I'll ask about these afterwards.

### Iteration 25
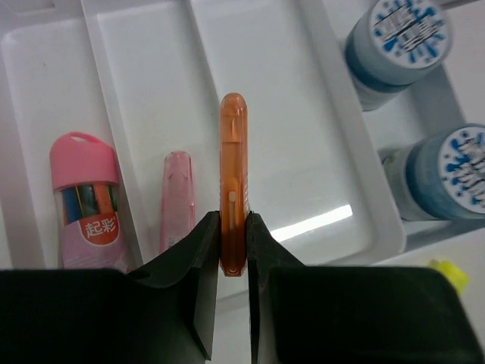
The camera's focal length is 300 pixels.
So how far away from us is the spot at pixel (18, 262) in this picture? Estimated at 19.5 cm.

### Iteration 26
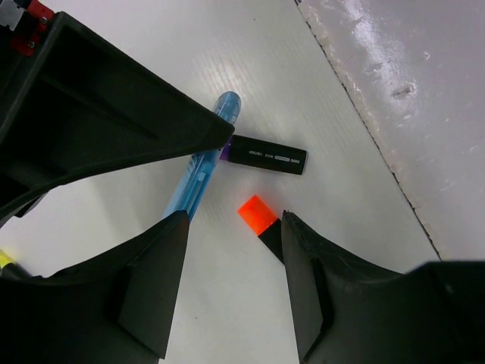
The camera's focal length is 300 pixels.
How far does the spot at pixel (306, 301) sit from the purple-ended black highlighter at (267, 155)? roughly 19.7 cm
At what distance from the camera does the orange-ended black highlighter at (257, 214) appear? Looks like 28.3 cm.
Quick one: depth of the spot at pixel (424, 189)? 25.6 cm or so.

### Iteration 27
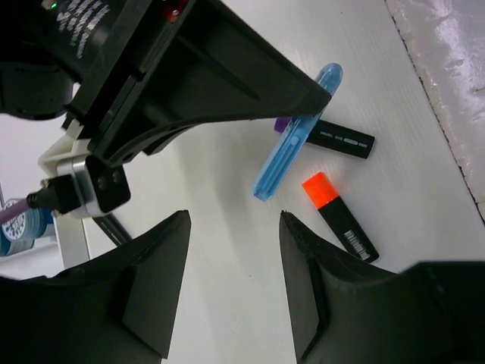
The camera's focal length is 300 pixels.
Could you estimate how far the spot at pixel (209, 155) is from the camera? Approximately 38.2 cm.
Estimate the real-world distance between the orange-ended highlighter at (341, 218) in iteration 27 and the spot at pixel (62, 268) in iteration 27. It's about 39.7 cm.
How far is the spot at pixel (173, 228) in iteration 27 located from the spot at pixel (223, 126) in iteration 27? About 26.8 cm apart.
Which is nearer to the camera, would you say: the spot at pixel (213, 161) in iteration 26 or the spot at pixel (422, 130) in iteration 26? Going with the spot at pixel (213, 161) in iteration 26.
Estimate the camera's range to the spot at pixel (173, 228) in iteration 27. 12.2 cm or so.
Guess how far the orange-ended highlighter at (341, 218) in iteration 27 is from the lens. Roughly 30.4 cm.
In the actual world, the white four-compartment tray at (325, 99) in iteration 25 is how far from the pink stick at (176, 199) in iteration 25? They're about 15.3 cm apart.
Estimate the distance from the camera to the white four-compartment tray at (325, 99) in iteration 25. About 26.1 cm.
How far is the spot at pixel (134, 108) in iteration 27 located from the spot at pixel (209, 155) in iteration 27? 23.2 cm or so.
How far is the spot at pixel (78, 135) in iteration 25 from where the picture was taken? Estimated at 20.5 cm.
